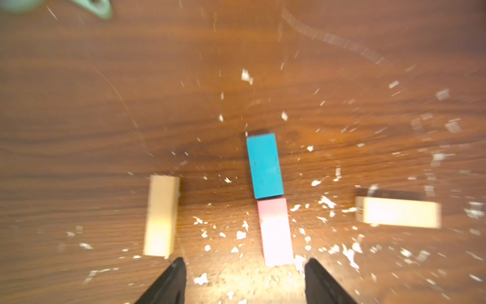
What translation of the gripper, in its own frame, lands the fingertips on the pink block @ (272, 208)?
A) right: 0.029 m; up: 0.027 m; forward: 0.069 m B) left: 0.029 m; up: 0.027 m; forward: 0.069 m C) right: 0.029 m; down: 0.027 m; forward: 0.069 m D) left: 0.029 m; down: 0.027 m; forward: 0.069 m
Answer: C) right: 0.029 m; down: 0.027 m; forward: 0.069 m
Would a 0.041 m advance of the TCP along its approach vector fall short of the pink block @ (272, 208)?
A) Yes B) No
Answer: A) Yes
